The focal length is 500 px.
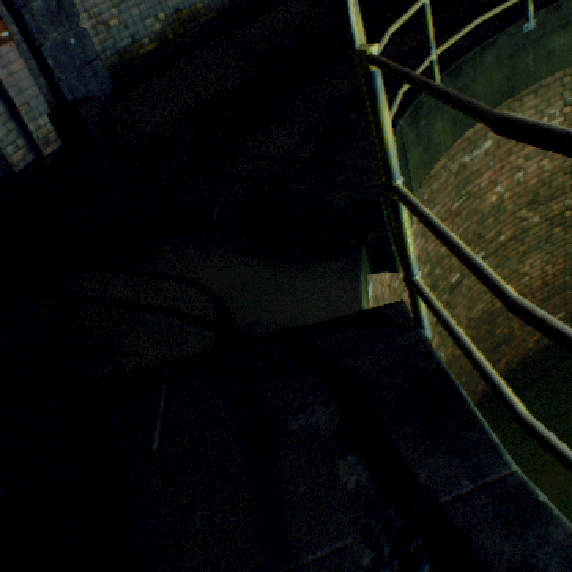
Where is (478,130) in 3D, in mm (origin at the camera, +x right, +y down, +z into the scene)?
(2045, -1744, 5679)

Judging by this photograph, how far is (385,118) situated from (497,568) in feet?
4.54

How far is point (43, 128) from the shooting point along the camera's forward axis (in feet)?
15.3

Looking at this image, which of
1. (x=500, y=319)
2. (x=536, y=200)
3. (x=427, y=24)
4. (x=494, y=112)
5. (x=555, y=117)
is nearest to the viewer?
(x=494, y=112)

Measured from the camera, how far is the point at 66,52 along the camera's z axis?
474 centimetres

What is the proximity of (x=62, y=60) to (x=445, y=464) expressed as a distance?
4958mm

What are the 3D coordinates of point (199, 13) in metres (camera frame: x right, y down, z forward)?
(-1.17, -3.67, 6.25)

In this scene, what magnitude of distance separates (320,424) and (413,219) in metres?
3.65

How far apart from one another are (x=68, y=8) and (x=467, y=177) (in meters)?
4.71

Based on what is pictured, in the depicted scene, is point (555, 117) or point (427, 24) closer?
point (427, 24)

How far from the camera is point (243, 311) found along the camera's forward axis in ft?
10.6

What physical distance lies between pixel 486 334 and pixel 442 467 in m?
5.99

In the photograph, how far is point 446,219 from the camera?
5881mm

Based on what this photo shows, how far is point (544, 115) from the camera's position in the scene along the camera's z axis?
6.07 m

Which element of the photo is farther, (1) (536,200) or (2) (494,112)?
(1) (536,200)

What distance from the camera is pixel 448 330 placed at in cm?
197

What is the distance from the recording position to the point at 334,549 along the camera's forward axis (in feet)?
5.73

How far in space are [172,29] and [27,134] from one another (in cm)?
257

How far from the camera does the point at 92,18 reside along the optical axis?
514cm

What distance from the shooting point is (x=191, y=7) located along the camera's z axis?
6.14 meters

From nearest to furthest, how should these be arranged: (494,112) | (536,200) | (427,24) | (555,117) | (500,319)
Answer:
(494,112), (427,24), (555,117), (536,200), (500,319)

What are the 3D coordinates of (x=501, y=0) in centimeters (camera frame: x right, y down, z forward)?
(230, -313, 551)
